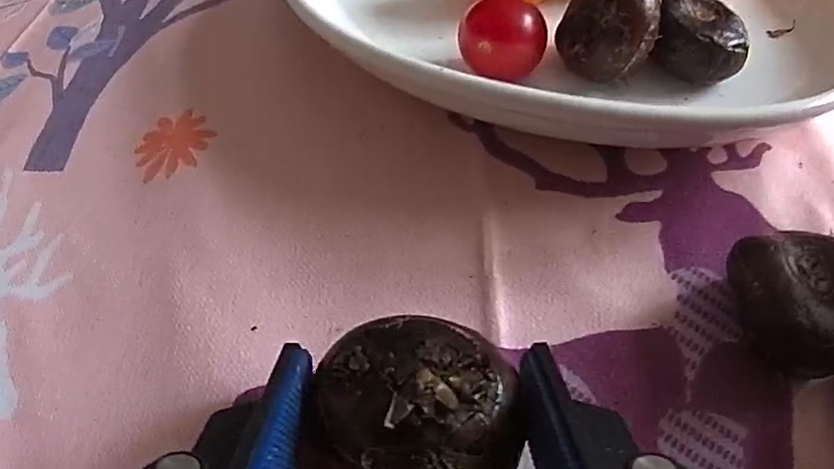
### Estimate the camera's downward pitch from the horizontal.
52 degrees.

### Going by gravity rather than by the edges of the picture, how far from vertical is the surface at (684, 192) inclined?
90 degrees.

